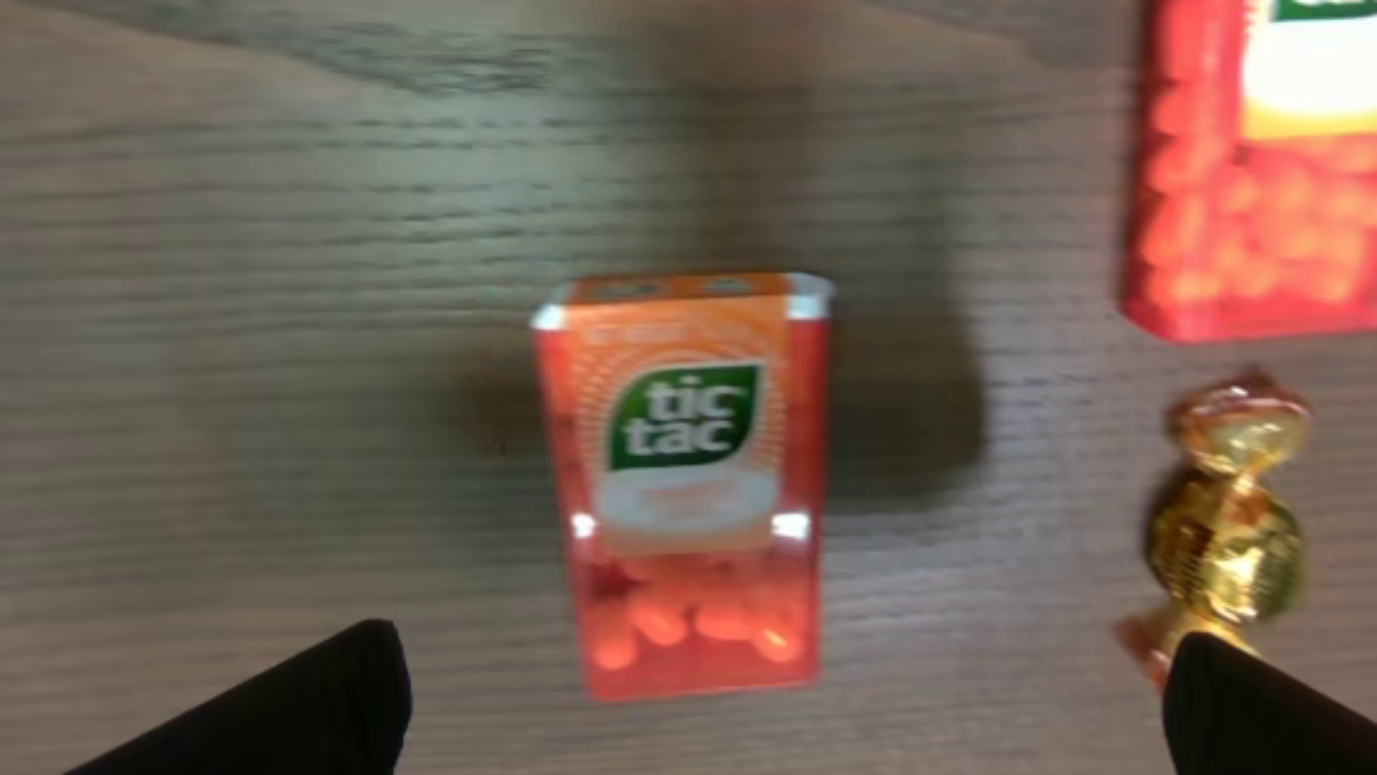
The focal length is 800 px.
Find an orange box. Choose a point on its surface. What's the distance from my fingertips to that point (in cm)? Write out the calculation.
Where the fingertips would meet: pixel (771, 678), depth ≈ 9.6 cm
Orange box: pixel (679, 355), depth ≈ 10.6 cm
Forward = object depth − fingertip depth = 10.6 − 9.6 = 1.0 cm
Right of the fingertips ≈ -1.2 cm
Down from the fingertips ≈ -3.9 cm
Distance = √(forward² + right² + down²) = √(1.0² + (-1.2)² + (-3.9)²) = 4.2 cm
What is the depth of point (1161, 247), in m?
0.113
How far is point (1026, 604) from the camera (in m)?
0.140
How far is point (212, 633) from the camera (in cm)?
12.6
